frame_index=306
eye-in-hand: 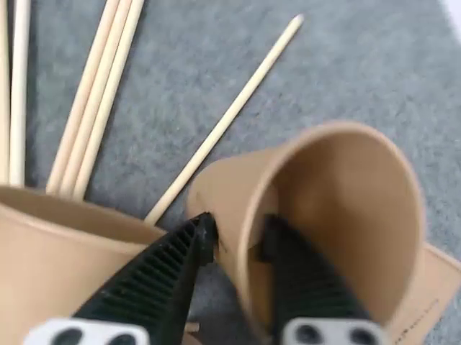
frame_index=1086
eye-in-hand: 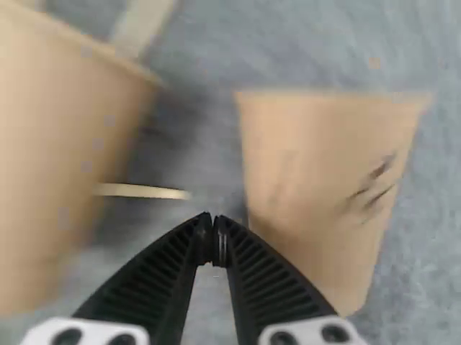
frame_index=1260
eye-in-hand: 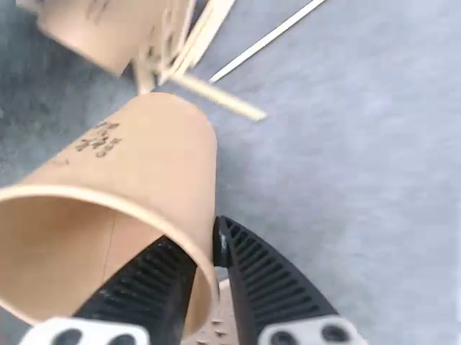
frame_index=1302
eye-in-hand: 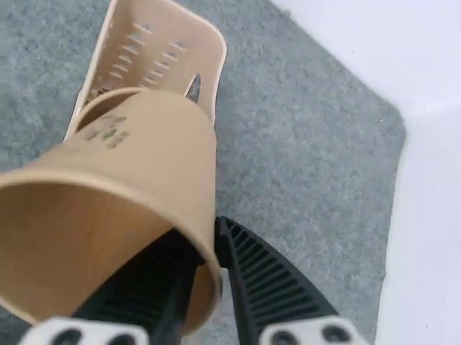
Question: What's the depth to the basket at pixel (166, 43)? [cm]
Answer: Approx. 24.3 cm.

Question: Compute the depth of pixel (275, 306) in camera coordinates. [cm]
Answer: Approx. 8.7 cm.

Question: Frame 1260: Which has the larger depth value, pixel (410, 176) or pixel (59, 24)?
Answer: Pixel (410, 176).

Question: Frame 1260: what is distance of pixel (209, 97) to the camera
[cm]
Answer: Approx. 27.8 cm.

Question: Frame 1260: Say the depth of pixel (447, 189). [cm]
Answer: Approx. 38.5 cm.

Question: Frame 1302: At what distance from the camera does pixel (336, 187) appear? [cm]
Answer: Approx. 48.3 cm.

